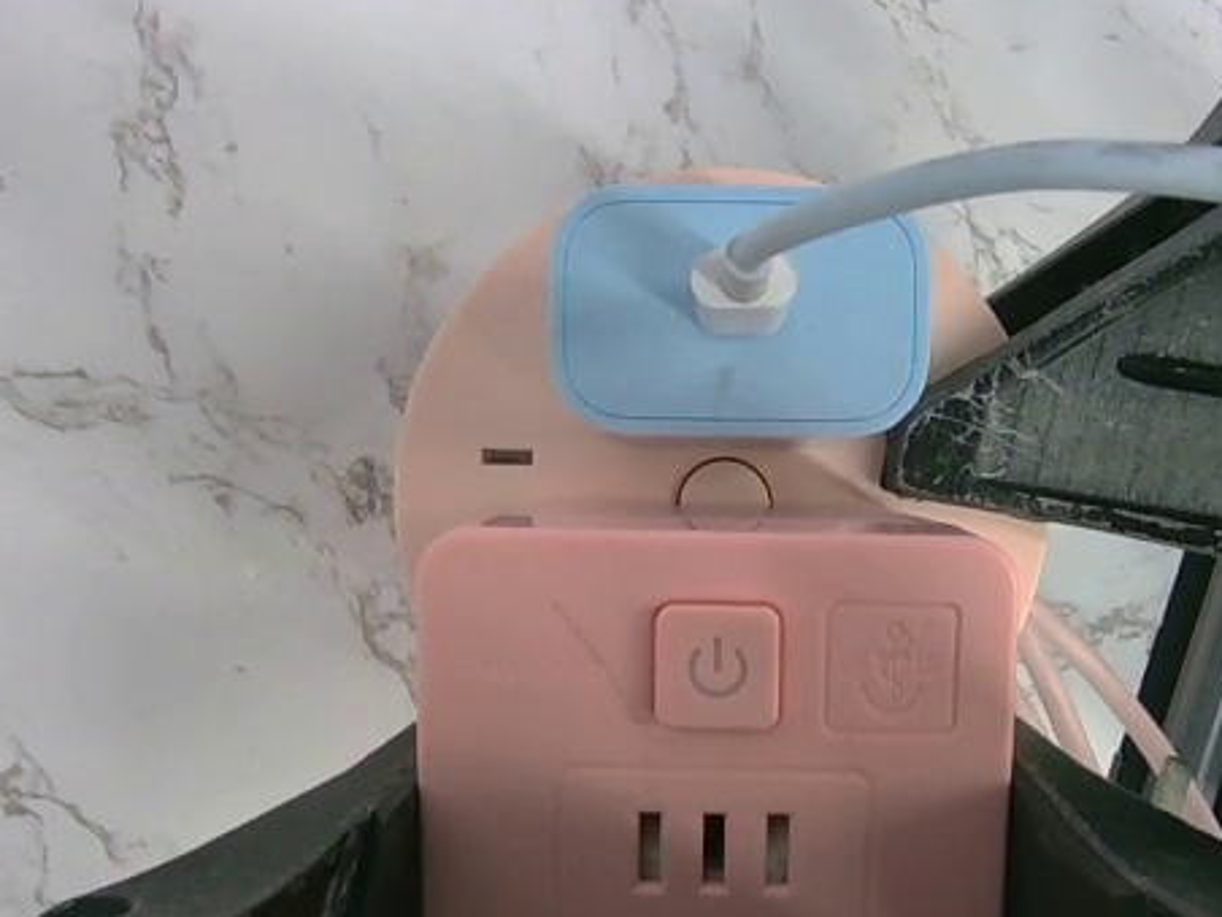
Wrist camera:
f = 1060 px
Comparing the square button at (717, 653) and the pink socket, the physically smaller object is the square button.
Vertical direction in the photo, the blue plug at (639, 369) to the square button: down.
The way the pink socket must go, vertically in the frame, to land at the blue plug is up.
